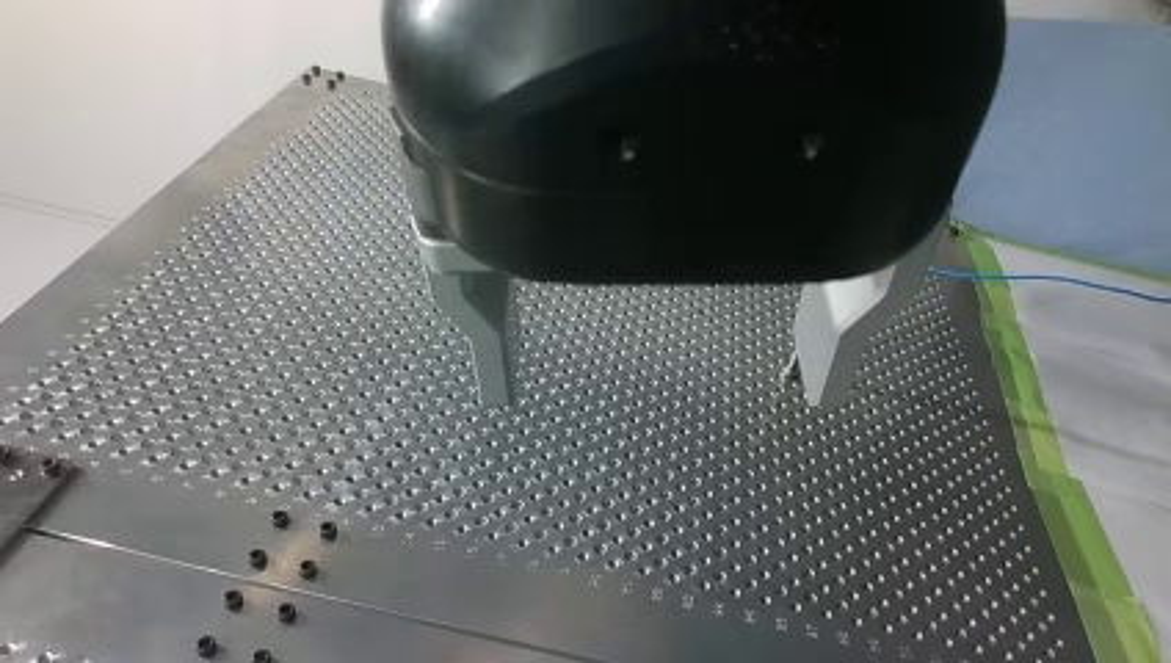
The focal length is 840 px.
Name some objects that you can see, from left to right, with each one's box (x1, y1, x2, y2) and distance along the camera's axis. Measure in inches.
blue sheet: [956, 19, 1171, 273], 47.7 in
green tape: [964, 227, 1160, 663], 22.7 in

